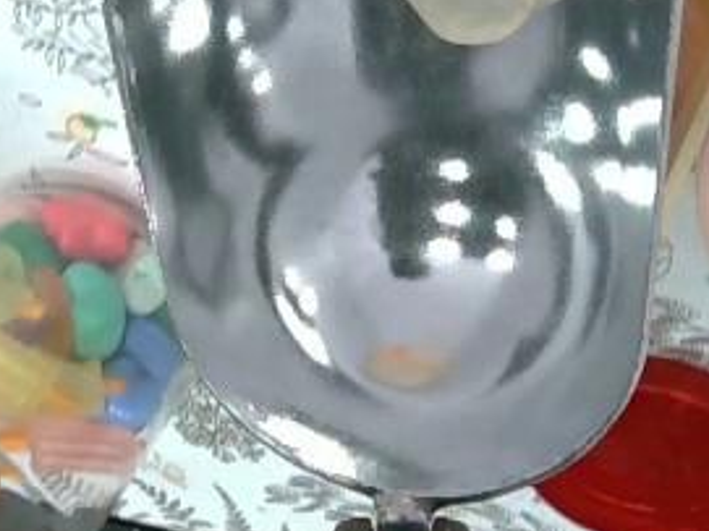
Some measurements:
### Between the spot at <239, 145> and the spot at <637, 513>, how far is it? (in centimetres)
About 20.8 centimeters.

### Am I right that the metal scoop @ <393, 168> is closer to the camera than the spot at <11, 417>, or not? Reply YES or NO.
YES.

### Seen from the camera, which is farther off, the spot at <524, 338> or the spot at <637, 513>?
The spot at <637, 513>.

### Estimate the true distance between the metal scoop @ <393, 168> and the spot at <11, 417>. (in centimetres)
About 15.0 centimeters.

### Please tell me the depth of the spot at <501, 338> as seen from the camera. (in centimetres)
About 12.1 centimeters.

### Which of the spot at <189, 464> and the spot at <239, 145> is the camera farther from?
The spot at <189, 464>.

